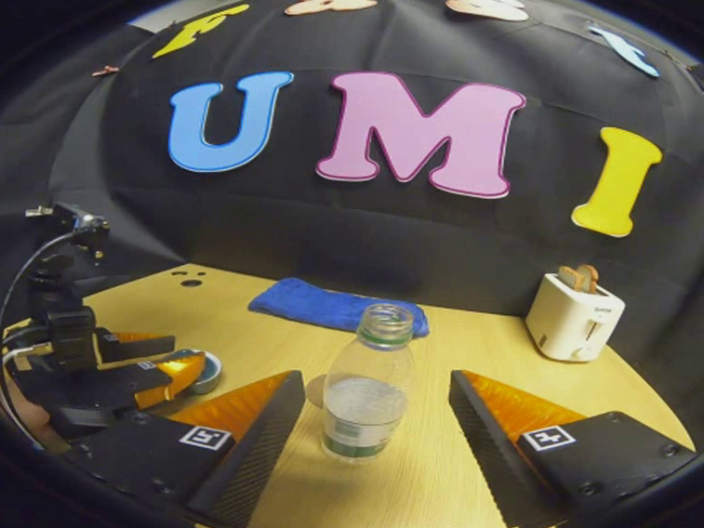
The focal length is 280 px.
Who is nearer to the camera, the spot at pixel 449,83 or the spot at pixel 208,437? spot at pixel 208,437
If I'm looking through this camera, how far away is the spot at pixel 510,371 (centimeters)? Just the number. 39.5
Which is the more faraway one, the spot at pixel 346,442 or the spot at pixel 488,390? spot at pixel 346,442
What distance is the spot at pixel 484,419 from the camera at (centimeters)? Just the number. 8.2
i need the depth for the spot at pixel 579,360
(Unit: centimeters) Just the number. 39.3
What's the as-the-crow-flies distance from the spot at pixel 579,360 to the spot at pixel 346,442 (centimeters)? Just the number. 51.8
what is distance between the spot at pixel 484,419 and the spot at pixel 449,83
(Unit: centimeters) Just the number. 58.9
